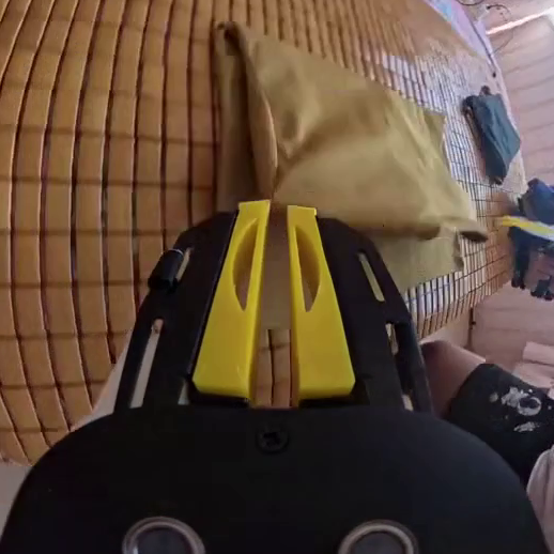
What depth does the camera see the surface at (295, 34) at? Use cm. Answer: Depth: 28.8 centimetres.
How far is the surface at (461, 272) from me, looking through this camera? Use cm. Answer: Close to 51.6 centimetres.
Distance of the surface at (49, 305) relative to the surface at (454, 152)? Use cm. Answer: Close to 67.0 centimetres.
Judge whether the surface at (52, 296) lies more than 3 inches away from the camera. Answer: Yes.
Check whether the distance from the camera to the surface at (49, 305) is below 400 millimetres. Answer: Yes.
